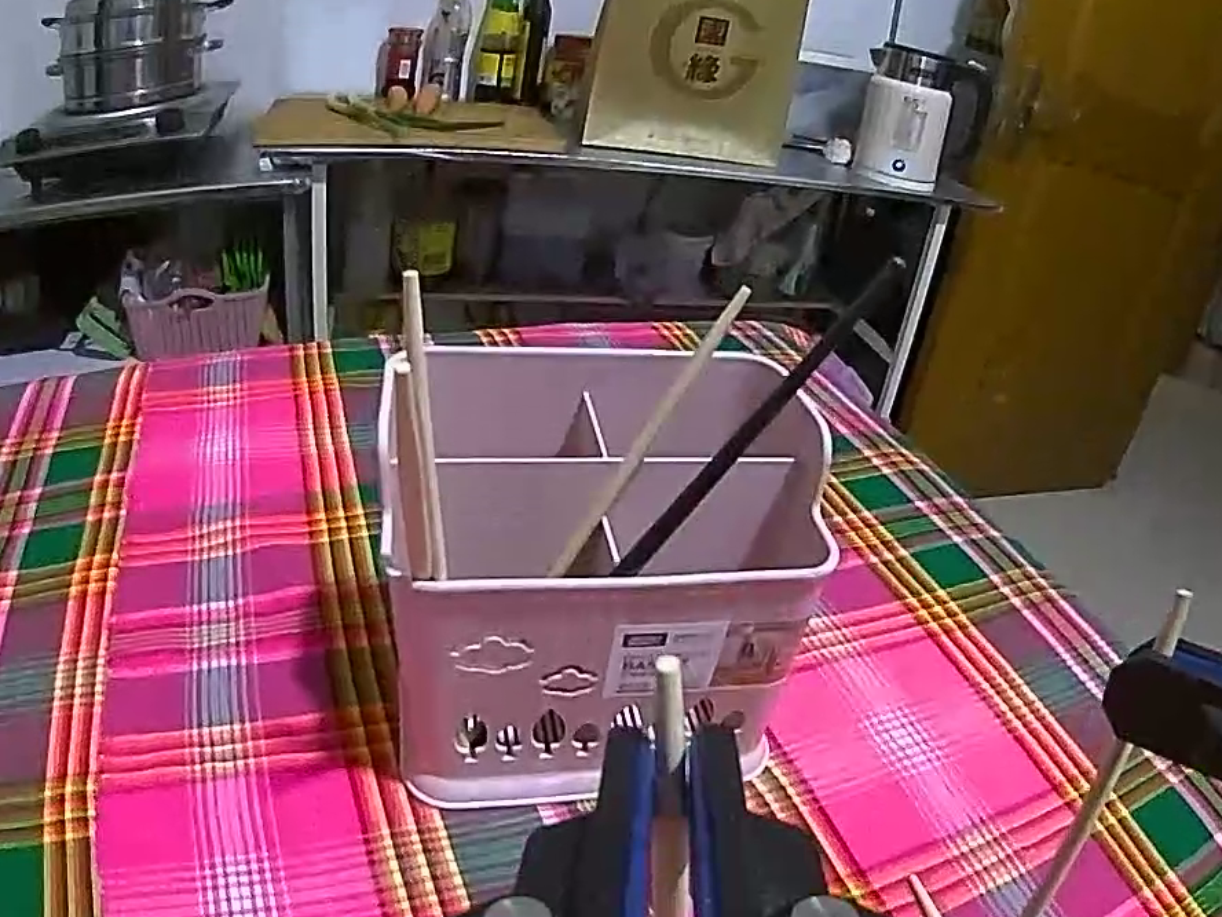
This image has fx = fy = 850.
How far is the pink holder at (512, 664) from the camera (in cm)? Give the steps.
Real size: about 13.9 cm
Opposite edges: (387, 578), (832, 570)
Size in pixels = sqrt((832 - 387)^2 + (578 - 570)^2) = 445 px
Distance = focal length * real size / size in pixels = 850 * 13.9 / 445 = 26.6 cm
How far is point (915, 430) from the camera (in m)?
1.682
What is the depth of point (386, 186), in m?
1.311
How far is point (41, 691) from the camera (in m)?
0.291
